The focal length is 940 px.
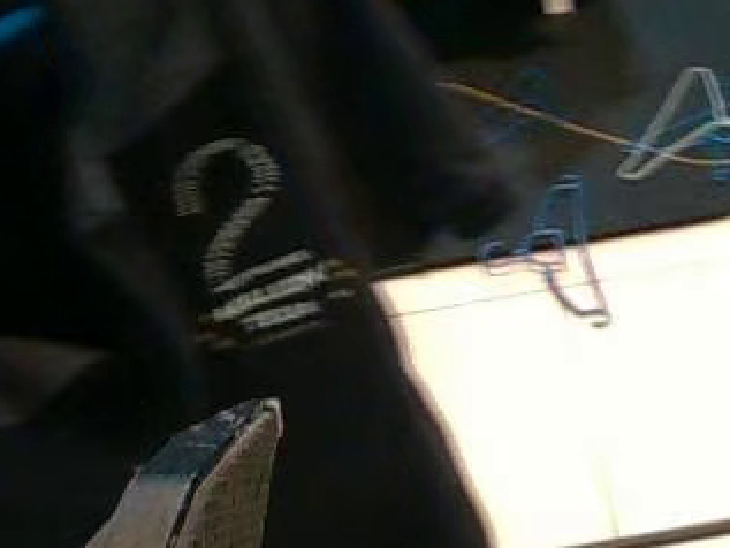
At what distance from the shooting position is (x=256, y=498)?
10.5 centimetres

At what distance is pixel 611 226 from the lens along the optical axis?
1238 millimetres

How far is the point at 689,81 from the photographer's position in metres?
1.45

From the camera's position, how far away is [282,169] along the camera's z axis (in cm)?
34.2

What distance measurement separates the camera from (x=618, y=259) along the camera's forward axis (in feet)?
3.92

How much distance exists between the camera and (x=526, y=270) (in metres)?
1.21

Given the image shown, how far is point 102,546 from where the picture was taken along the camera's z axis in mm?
82

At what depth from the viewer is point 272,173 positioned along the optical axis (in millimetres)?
341
